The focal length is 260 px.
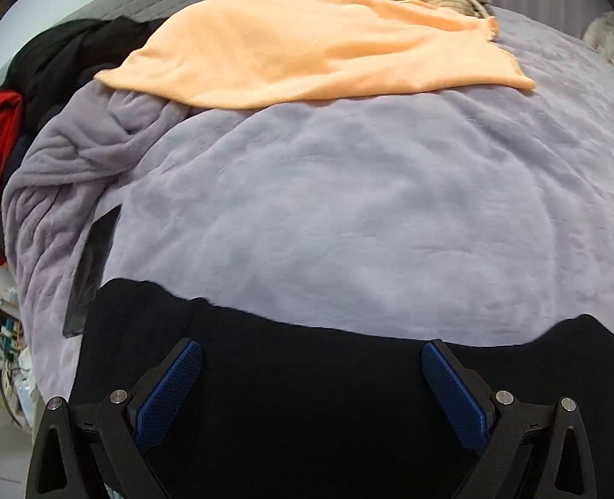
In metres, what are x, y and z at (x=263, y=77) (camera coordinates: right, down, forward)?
(-0.055, -0.216, 0.278)

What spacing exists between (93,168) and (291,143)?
25.3cm

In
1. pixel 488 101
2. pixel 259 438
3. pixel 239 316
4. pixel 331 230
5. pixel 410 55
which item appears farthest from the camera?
pixel 410 55

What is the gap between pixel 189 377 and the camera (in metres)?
0.09

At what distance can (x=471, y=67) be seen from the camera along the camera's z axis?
0.21 m

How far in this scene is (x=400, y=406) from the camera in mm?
94

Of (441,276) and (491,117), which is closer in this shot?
(441,276)

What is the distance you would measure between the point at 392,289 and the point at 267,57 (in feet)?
1.04

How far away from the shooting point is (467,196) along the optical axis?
156mm

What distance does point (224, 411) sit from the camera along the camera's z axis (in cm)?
9.7

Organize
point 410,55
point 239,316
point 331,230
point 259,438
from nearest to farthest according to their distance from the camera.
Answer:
point 259,438
point 239,316
point 331,230
point 410,55

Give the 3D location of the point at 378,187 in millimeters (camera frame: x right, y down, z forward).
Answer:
(50, -43, 176)

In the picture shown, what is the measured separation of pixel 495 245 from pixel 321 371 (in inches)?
5.04

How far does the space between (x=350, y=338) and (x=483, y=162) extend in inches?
6.68

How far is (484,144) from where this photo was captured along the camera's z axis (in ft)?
0.57

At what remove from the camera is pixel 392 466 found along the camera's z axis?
0.08 meters

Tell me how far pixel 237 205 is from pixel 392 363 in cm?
15.4

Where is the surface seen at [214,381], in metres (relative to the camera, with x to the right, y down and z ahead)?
(-0.043, 0.060, 0.105)

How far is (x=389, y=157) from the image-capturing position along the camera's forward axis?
188 mm

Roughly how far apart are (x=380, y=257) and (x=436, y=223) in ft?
0.15

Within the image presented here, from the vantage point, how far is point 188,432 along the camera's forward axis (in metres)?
0.09

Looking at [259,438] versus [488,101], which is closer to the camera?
[259,438]

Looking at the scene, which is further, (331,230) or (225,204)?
(225,204)
